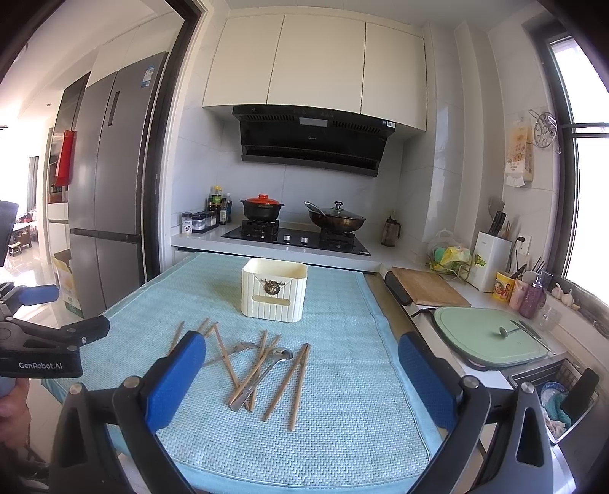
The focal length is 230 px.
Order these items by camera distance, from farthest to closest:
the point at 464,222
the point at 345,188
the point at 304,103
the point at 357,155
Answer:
the point at 345,188
the point at 357,155
the point at 304,103
the point at 464,222

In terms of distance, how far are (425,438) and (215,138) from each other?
5.608 feet

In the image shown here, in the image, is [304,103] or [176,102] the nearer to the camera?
[176,102]

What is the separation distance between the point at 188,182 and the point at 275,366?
110.2 centimetres

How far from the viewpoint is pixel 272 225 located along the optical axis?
1282 millimetres

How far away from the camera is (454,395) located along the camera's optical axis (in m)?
0.06

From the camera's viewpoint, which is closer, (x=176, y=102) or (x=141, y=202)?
(x=176, y=102)

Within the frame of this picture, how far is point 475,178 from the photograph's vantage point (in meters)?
0.83

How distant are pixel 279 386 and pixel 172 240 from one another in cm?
95.7

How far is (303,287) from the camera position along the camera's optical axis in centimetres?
57.2

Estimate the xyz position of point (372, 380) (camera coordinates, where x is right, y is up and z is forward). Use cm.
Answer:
(14.1, -23.3, 40.8)

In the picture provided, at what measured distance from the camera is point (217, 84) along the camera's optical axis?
975 mm

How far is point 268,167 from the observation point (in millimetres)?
1471

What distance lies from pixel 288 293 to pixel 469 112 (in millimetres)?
1274

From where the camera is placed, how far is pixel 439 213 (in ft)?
3.32

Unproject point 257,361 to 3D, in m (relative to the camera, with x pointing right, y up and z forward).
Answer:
(-0.083, -0.192, 0.419)

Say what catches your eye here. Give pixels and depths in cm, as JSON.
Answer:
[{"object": "range hood", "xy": [312, 141], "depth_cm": 125.7}, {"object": "fridge", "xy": [114, 190], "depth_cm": 92.8}]

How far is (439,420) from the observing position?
2.58 inches
